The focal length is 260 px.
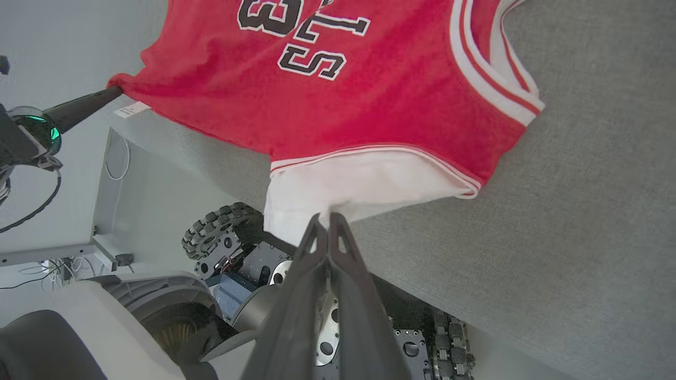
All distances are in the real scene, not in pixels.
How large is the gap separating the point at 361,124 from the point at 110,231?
138.6 centimetres

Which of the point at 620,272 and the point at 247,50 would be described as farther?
the point at 247,50

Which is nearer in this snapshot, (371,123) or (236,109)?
(371,123)

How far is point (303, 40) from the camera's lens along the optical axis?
0.229 meters

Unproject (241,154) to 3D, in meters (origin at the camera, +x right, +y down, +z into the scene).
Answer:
(-0.105, -0.037, 0.286)

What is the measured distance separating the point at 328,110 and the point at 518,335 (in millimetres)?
223

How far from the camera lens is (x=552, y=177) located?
0.160 m

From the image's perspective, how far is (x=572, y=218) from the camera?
15.7 centimetres

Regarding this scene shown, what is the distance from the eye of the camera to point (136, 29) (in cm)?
34.9

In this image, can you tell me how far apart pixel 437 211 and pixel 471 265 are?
46 mm

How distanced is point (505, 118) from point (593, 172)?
61 mm

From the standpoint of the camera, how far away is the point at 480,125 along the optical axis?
0.177 m

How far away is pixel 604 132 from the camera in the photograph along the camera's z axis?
5.79 inches

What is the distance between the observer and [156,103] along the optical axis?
0.294 metres

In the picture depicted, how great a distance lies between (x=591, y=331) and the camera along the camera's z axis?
15.8cm

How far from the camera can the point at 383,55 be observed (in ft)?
0.657

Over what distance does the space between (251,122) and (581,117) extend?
10.29 inches

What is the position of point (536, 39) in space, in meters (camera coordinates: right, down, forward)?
(0.127, -0.095, 0.158)

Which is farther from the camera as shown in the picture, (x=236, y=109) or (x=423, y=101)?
(x=236, y=109)

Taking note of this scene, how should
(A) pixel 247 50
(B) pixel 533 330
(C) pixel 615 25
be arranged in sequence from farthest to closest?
1. (A) pixel 247 50
2. (B) pixel 533 330
3. (C) pixel 615 25

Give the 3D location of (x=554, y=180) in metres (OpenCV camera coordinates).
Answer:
(0.138, -0.005, 0.160)

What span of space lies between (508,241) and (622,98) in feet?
0.353

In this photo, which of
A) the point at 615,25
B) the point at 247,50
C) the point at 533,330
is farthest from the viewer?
the point at 247,50
